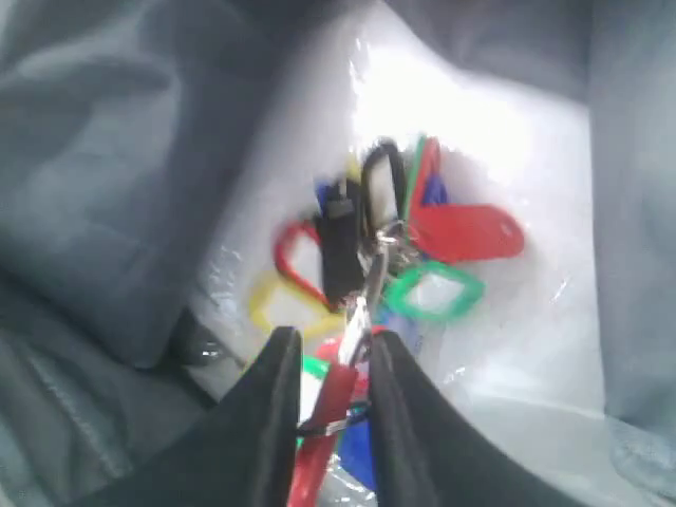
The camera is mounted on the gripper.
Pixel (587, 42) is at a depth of 0.166 m.
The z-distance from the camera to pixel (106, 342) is 0.205 m.
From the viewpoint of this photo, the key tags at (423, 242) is 0.177 m away.
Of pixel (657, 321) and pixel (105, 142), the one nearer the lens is pixel (657, 321).
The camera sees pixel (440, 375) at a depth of 0.191 m.
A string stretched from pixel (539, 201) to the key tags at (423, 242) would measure 0.045 m.
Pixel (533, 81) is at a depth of 0.188 m.
